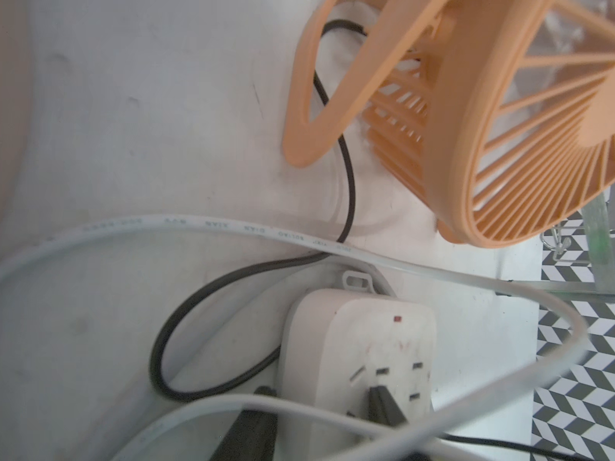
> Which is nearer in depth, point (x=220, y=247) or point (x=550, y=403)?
Point (x=220, y=247)
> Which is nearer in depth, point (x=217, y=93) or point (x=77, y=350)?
Point (x=77, y=350)
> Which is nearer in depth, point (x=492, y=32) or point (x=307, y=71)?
Point (x=492, y=32)
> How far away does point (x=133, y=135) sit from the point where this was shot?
~2.8 inches
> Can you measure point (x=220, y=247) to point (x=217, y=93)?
~2.0 inches
